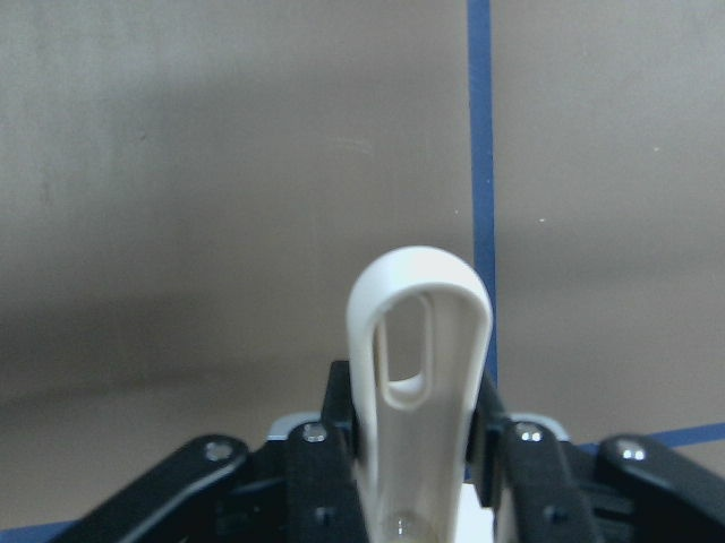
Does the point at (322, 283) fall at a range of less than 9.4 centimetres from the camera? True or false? false
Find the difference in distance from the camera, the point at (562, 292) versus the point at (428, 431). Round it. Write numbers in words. nine centimetres
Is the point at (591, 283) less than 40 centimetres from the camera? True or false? true
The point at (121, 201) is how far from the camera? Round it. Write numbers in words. twenty-one centimetres
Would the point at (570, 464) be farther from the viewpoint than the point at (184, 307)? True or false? false
